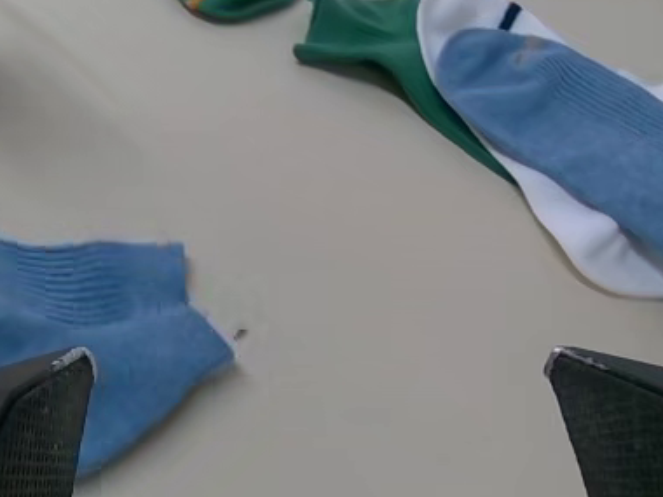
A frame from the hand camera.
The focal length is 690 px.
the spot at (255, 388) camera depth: 21.6 cm
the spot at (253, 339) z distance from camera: 23.0 cm
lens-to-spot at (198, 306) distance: 23.7 cm
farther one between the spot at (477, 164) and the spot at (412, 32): the spot at (412, 32)
